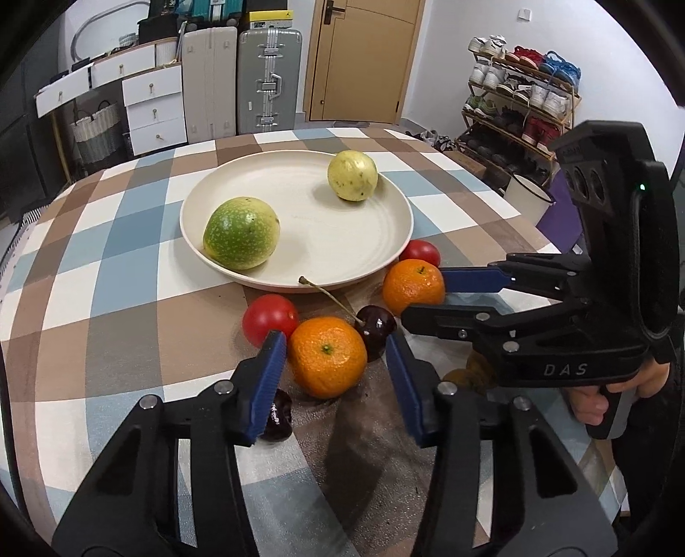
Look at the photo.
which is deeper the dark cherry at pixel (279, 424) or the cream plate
the cream plate
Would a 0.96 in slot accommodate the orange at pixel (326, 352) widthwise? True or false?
false
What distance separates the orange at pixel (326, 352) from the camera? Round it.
around 5 in
